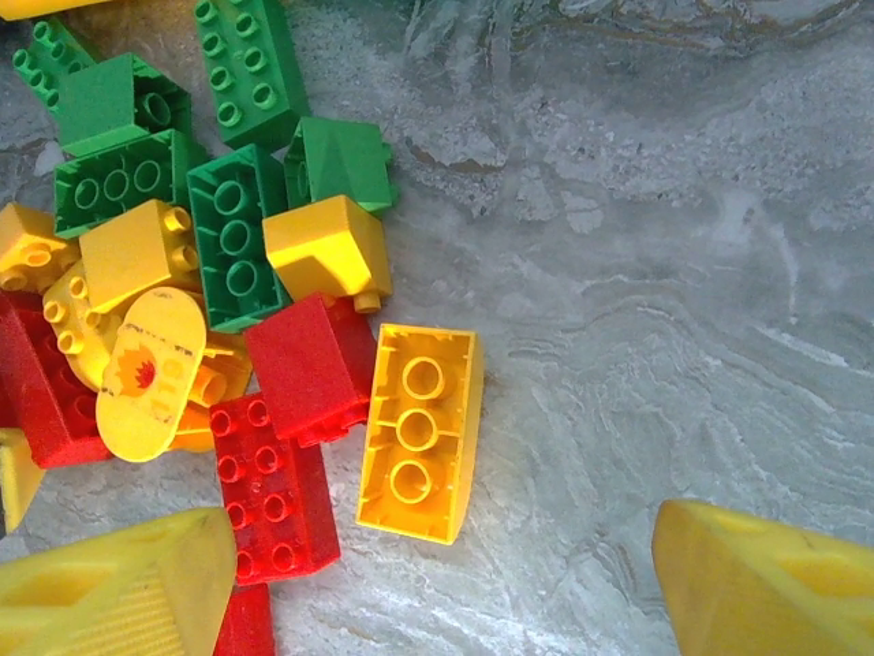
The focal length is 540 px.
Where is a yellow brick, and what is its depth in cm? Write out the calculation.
Pixel: (426, 402)
Endpoints: (409, 534), (435, 330)
Size in pixels = sqrt((435 - 409)^2 + (534 - 330)^2) = 206 px
True size: about 6.4 cm
Depth = focal length * true size / size in pixels = 540 * 6.4 / 206 = 16.8 cm
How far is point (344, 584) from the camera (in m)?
0.191
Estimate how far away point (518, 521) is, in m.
0.175
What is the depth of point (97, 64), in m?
0.215
